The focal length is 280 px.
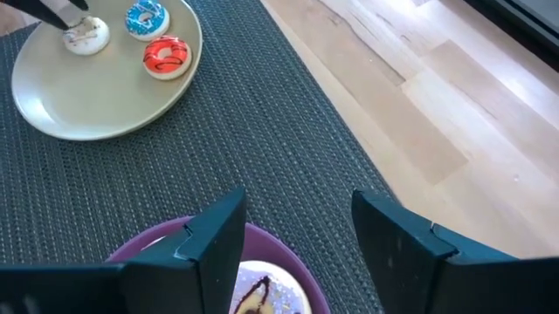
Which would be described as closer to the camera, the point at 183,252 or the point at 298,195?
the point at 183,252

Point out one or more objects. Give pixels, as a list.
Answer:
- red-iced ring donut [167, 55]

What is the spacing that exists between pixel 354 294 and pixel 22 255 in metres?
0.285

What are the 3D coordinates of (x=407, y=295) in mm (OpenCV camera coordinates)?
(33, 35, 72)

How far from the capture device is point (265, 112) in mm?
285

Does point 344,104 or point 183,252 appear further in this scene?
point 344,104

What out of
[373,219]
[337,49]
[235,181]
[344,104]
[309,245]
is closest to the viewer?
[373,219]

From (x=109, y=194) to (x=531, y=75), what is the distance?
1.401 feet

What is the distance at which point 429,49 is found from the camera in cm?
30.2

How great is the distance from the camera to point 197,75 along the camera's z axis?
0.307 m

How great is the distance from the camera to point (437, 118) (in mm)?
272

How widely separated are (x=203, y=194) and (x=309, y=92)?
14.5 cm

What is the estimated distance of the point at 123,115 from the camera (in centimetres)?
28.8

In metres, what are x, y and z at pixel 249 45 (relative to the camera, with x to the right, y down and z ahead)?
(-0.032, -0.124, 0.318)

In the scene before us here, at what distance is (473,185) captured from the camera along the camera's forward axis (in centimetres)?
24.7

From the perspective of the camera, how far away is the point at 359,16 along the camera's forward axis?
325 mm

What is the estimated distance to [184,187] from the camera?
0.262 m

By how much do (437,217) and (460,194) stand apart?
31 mm
